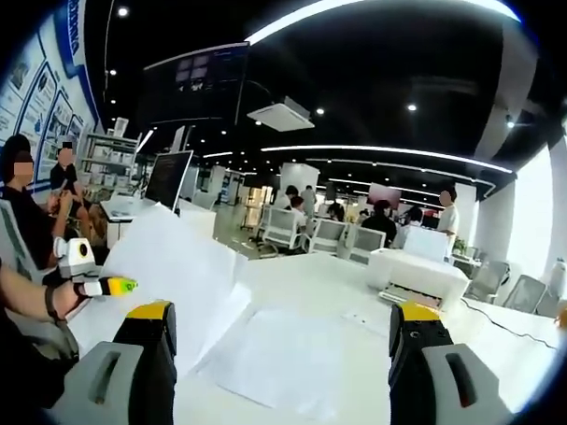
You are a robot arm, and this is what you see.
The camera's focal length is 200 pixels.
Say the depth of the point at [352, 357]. 28.8 cm.
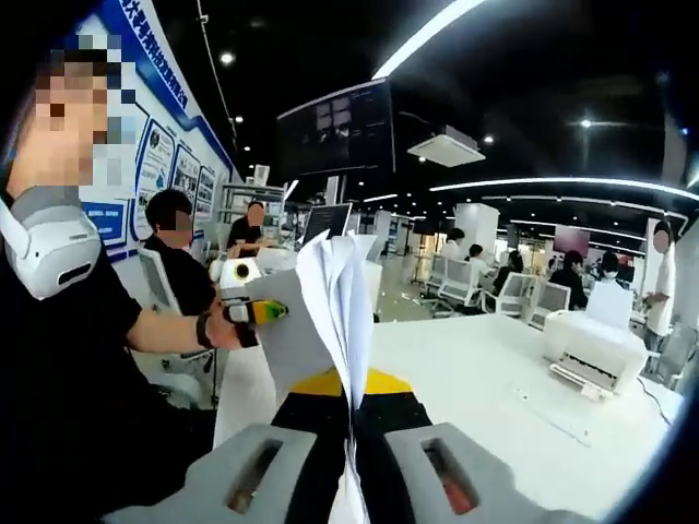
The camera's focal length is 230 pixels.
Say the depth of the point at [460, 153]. 285.8 cm.
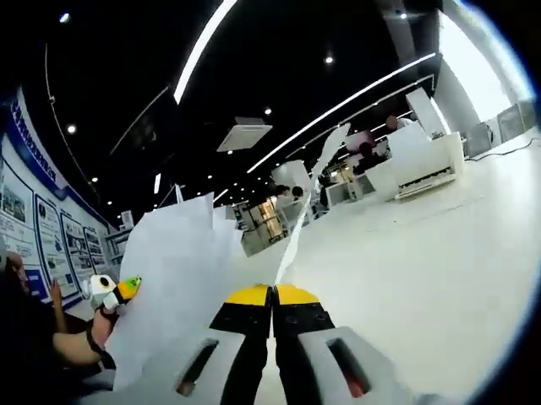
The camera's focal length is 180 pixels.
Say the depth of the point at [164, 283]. 19.0 cm.
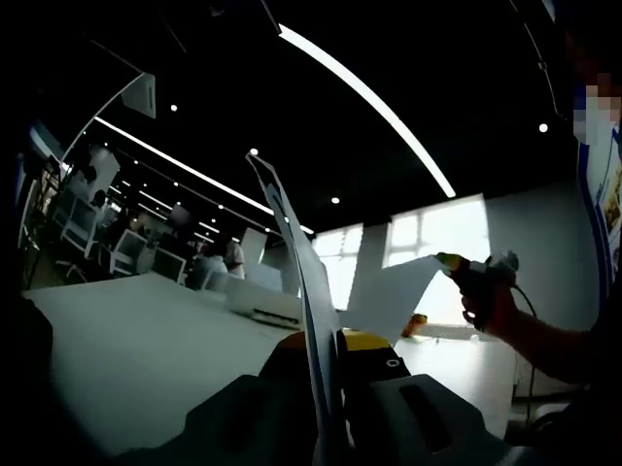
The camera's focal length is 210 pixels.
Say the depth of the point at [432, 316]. 221.2 cm.
